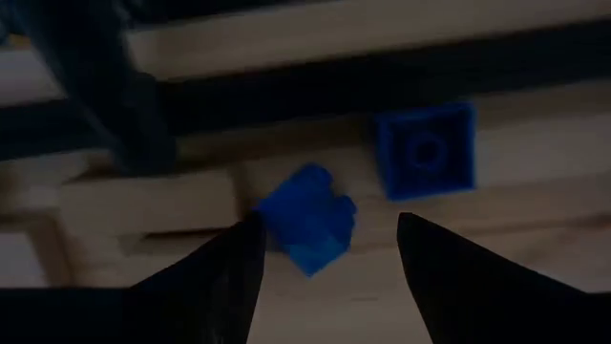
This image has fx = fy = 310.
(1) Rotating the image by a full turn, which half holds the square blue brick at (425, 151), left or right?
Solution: right
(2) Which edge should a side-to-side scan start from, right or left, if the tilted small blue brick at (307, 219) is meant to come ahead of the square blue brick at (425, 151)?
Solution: left
